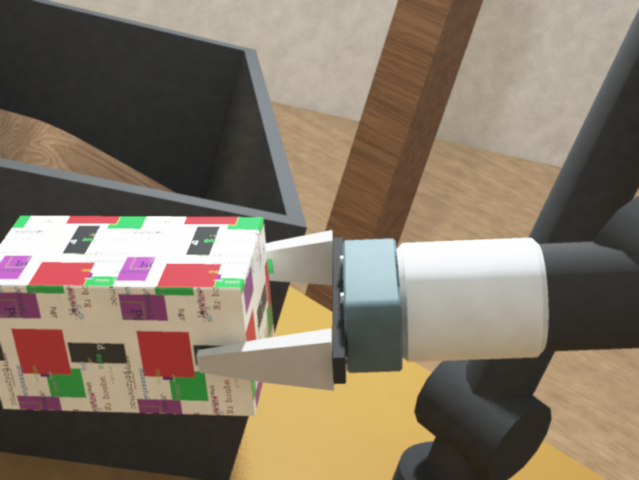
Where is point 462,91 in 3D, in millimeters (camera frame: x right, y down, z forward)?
(559, -578, 4252)

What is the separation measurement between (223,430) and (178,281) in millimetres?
320

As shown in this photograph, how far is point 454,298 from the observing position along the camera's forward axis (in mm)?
516

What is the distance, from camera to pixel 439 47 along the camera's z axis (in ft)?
7.850

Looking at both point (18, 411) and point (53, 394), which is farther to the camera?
point (18, 411)

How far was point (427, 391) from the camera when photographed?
2.706 feet

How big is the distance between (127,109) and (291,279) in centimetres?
54.7

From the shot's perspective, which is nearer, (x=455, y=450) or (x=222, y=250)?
(x=222, y=250)

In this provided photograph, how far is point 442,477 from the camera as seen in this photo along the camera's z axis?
2.731 feet

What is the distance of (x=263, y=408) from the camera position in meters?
0.926

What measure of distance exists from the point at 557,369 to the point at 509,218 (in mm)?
1001

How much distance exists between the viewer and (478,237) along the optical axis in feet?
11.541

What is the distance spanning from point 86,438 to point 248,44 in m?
3.379

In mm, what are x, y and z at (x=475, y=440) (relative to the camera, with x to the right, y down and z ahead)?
(114, 146, 795)

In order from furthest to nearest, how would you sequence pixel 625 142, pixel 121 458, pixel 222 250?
pixel 121 458 > pixel 625 142 > pixel 222 250

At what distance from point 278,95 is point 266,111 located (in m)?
3.263

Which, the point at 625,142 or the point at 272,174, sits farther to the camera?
the point at 272,174

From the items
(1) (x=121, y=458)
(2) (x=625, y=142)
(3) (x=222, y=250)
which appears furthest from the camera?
(1) (x=121, y=458)

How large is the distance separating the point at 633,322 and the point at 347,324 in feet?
0.446

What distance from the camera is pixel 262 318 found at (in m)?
0.553

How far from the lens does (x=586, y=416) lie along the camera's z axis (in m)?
2.665

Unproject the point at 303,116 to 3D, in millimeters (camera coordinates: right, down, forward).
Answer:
(-62, -465, 4108)

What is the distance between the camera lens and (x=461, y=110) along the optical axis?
428.7 centimetres
